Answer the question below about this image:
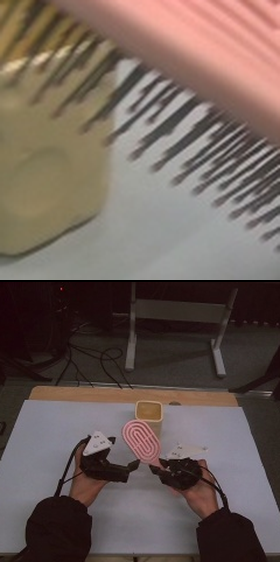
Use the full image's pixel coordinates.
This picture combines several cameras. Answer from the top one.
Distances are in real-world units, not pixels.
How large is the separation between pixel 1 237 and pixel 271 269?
0.145m

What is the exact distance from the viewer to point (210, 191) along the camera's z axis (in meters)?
0.319

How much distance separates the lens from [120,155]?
342 millimetres

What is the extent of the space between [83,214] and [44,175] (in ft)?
0.155

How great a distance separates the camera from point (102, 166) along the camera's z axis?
0.861 feet

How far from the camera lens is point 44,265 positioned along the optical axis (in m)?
0.258

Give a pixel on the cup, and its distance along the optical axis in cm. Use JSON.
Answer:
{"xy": [5, 145], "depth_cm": 21.2}

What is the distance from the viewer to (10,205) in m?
0.231

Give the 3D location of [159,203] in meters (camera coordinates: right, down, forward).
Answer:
(0.012, 0.039, 0.305)

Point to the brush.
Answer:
[223, 63]

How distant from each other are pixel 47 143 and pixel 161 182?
11.4cm

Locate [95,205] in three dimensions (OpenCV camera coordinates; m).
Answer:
(-0.025, 0.037, 0.276)

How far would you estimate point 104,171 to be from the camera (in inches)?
10.54

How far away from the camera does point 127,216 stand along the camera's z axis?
0.963 feet

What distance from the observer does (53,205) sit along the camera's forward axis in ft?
0.818

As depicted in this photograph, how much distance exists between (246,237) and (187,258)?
41 mm

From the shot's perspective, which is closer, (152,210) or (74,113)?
(74,113)
